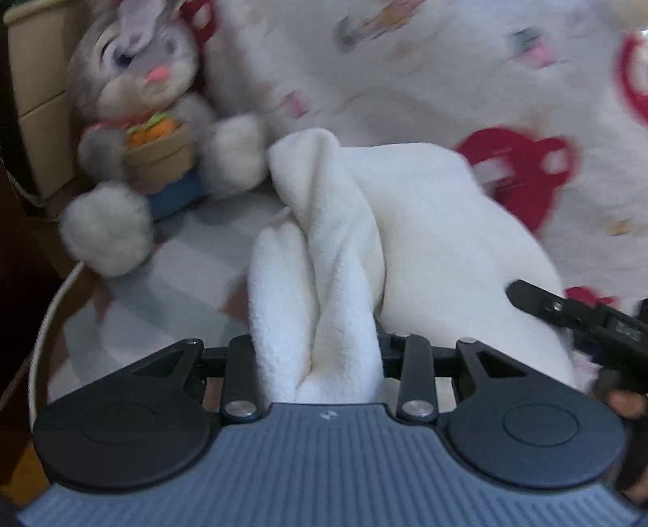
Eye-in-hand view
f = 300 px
> How far apart are the spot at pixel [180, 285] and the spot at pixel [214, 259] in real space, point to point? Use meters. Reply in plain English.
Close to 0.062 m.
> For this image, is the camera closer to the spot at pixel [103, 108] or not, when compared with the spot at pixel [262, 137]?
Yes
> Out of the spot at pixel [263, 199] and the spot at pixel [214, 259], which is closer in? Reply in plain English.
The spot at pixel [214, 259] sits closer.
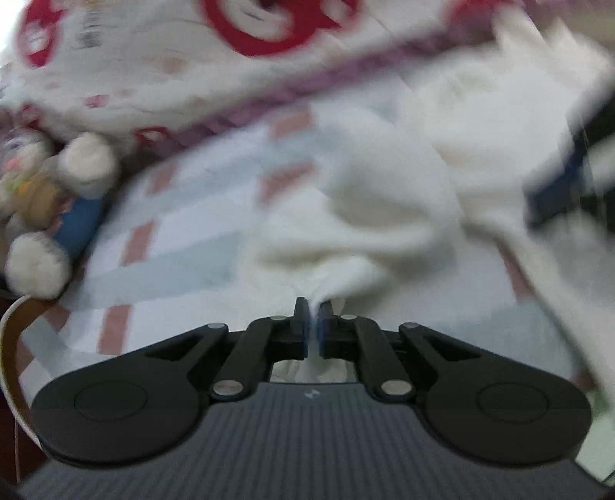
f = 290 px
> How far apart are the spot at pixel [251, 202] and the spot at pixel [226, 244] in real space, point to point? Use meters. Reply in plain English.
Close to 0.055 m.
> For this image, is the camera closer to the spot at pixel [450, 37] or not, when compared with the spot at pixel [358, 325]?
No
> Out of the spot at pixel [526, 144] and the spot at pixel [226, 244], which is closer in? Reply in plain English.
The spot at pixel [526, 144] sits closer.
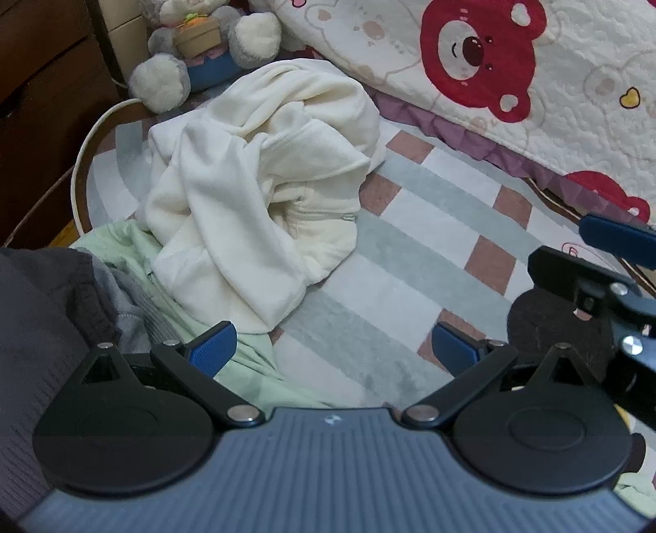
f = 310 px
> How far apart are the spot at pixel [197, 169] and the spot at pixel [438, 260] in real space, point to point? Use meters. Reply in plain English.
Close to 0.304 m.
> For this image, is the camera closer to the spot at pixel [346, 99] or not, when compared with the spot at pixel [278, 443]?
No
> Out of the spot at pixel [340, 511] and the spot at pixel [367, 365], which is closer in? Reply in plain English.
The spot at pixel [340, 511] sits closer.
